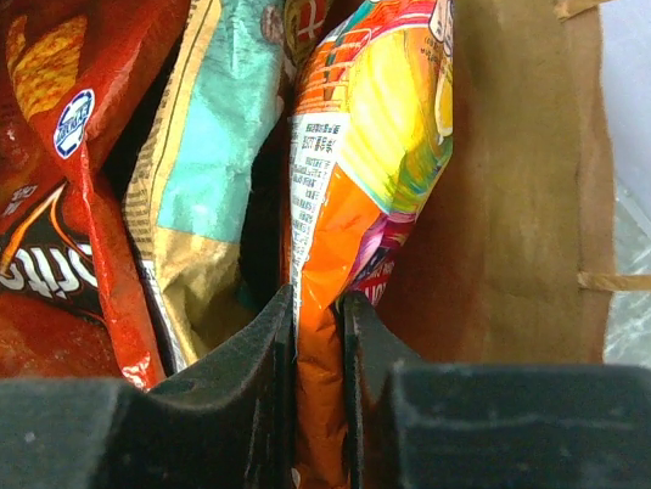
the spot at pixel 5,190 range from camera = 25.0 cm
straight-line distance the spot at pixel 534,151 to the spot at pixel 523,60 = 2.7 cm
lens-to-spot at pixel 265,226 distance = 15.1 cm
depth order the spot at pixel 116,236 vs the spot at pixel 435,466 - farther = the spot at pixel 116,236
distance between the spot at pixel 116,236 and the spot at pixel 435,466 = 14.2 cm
